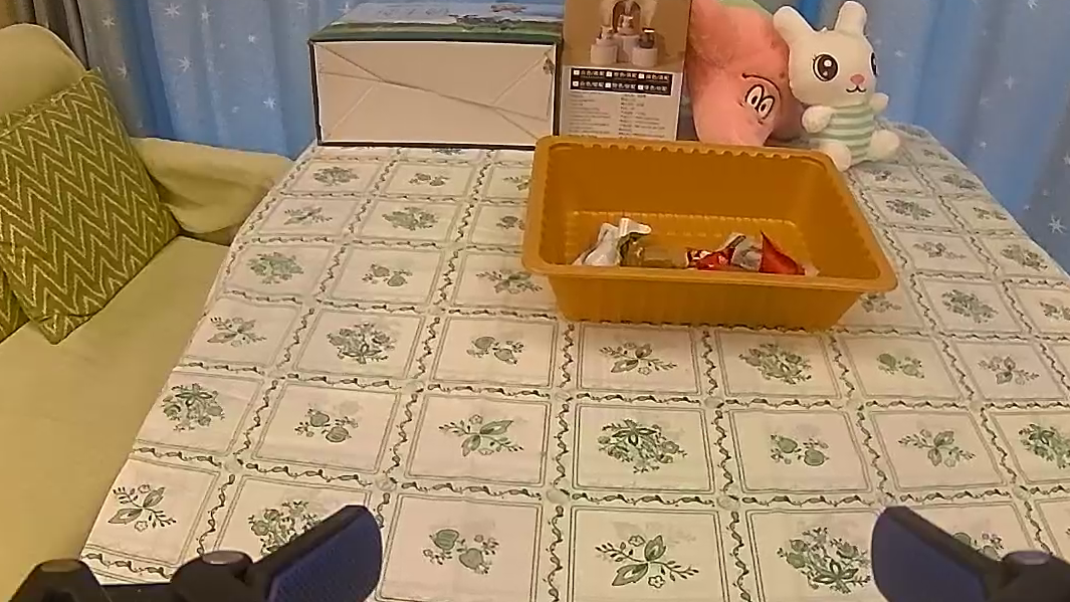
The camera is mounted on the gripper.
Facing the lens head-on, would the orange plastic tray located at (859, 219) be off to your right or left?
Left

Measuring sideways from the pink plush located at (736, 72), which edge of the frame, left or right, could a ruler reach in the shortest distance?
Right

